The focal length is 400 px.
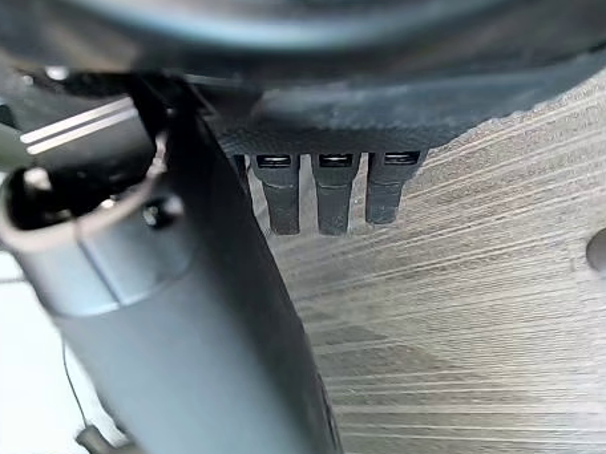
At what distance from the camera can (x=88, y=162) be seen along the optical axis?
0.179ft

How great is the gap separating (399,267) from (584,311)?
25.9 centimetres

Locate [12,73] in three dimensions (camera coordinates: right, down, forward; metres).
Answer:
(-0.035, -0.018, 0.050)

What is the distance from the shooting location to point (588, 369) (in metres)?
0.51

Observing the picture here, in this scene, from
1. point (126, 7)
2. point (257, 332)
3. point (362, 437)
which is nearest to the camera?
point (126, 7)

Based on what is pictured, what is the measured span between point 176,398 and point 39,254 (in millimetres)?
28

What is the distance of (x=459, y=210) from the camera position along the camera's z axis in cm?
61.1

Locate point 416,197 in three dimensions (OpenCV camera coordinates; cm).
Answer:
(18.1, -4.7, 65.1)

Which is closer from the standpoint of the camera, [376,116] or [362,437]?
[376,116]

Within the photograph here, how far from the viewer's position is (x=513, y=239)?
0.56 metres

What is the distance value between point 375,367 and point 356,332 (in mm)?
67

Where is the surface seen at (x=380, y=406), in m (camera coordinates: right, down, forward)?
(0.133, 0.312, 0.667)

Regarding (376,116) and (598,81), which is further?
(598,81)

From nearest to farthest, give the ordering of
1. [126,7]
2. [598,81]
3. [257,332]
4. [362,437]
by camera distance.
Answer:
[126,7] → [257,332] → [598,81] → [362,437]

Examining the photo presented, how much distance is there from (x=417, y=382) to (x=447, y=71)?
0.67 m

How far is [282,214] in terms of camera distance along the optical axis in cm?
16.2

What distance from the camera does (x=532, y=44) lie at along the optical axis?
1.86 inches

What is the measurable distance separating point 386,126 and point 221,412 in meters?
0.06

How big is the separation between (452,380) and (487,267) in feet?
0.60

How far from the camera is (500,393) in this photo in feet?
1.85

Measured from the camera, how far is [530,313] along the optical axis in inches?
21.51

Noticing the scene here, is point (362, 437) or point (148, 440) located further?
point (362, 437)

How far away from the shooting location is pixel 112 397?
59mm
